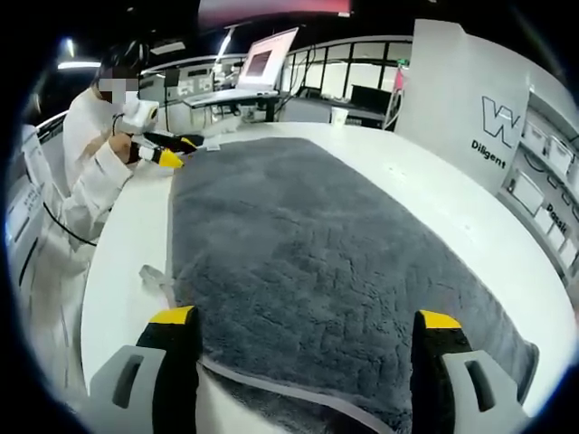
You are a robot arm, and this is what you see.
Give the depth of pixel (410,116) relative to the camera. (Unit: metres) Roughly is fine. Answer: 2.01
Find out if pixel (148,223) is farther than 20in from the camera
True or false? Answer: False.
